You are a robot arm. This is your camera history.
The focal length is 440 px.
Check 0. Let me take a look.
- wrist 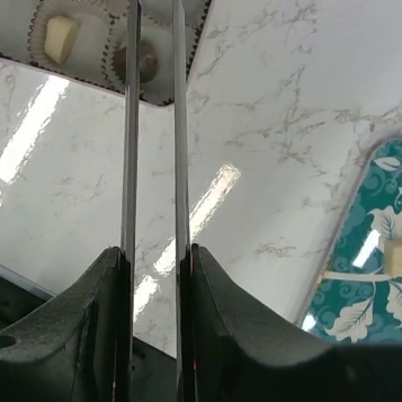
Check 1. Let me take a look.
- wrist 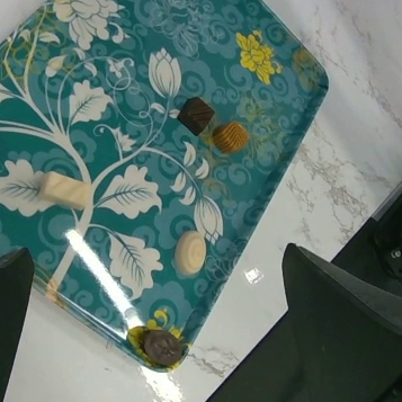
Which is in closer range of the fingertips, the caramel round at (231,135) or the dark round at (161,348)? the dark round
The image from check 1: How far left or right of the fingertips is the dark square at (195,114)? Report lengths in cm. right by 3.5 centimeters
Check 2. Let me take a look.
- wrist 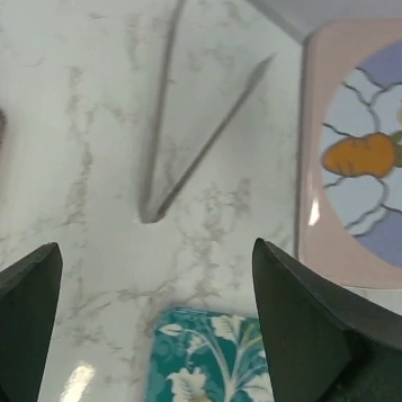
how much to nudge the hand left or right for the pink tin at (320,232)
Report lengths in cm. right by 10.9 centimeters
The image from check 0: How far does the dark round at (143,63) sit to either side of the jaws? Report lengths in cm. left by 1.0 centimeters
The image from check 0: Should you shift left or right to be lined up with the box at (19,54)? left
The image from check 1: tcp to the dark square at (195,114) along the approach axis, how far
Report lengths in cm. 23.5 centimeters
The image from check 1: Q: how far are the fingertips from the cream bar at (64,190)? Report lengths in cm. 19.8 centimeters
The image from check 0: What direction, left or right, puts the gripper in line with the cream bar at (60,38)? left
